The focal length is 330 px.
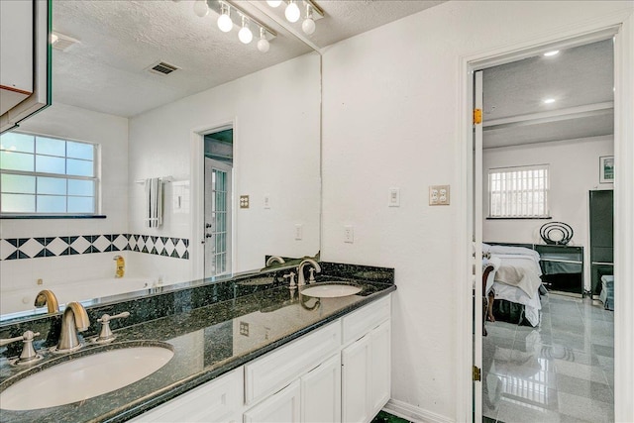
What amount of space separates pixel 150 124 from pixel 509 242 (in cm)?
673

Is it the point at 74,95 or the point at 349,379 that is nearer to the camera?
the point at 74,95

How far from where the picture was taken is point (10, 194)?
1056 mm

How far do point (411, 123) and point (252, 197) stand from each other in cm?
112

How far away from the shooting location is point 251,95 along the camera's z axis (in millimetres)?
2146

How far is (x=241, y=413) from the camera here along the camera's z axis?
1120 mm

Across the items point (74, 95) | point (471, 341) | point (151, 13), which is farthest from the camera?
point (471, 341)

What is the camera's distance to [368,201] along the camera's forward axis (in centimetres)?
224

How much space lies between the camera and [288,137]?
7.89ft

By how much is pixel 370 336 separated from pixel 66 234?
1531mm

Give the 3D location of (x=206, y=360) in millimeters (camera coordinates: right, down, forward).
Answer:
(-346, 466, 1032)

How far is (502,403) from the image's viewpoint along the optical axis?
2.25 metres

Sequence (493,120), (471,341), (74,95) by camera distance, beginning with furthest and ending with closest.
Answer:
(493,120)
(471,341)
(74,95)

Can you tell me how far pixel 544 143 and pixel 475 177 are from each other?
17.6 ft

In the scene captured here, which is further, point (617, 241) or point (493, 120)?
point (493, 120)

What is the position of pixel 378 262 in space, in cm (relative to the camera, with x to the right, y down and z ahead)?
(41, 34, 219)

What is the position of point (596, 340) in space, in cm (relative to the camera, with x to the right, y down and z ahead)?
(288, 133, 339)

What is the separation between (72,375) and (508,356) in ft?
10.9

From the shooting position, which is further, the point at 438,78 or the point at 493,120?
the point at 493,120

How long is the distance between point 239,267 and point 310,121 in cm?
121

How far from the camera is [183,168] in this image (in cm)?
163

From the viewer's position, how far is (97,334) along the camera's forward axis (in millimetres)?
1216

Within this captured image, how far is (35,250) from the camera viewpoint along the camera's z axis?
1.14 meters
